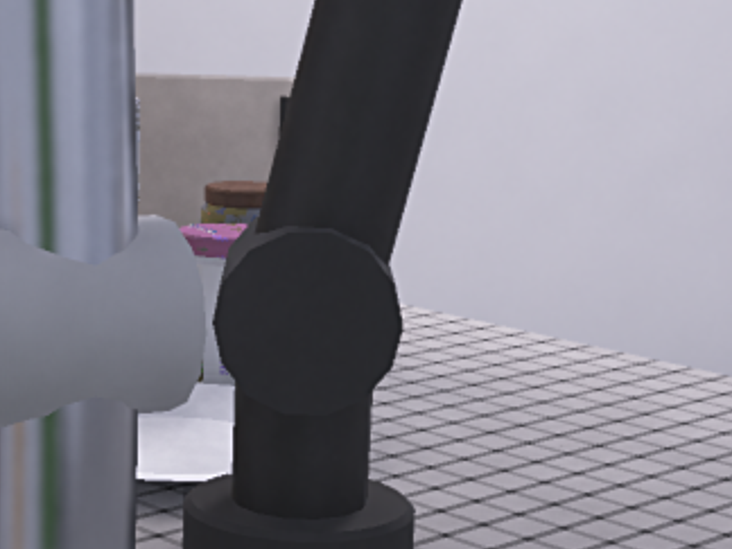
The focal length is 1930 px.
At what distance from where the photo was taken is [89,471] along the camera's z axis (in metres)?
0.887

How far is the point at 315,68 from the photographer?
1.022 m

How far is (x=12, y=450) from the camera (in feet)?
2.911

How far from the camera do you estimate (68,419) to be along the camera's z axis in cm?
87.9

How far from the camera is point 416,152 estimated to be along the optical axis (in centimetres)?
104.0

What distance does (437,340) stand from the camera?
5.553 feet

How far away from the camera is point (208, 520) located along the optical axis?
3.436 feet

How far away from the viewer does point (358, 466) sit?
1065 mm

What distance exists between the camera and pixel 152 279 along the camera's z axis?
0.884m
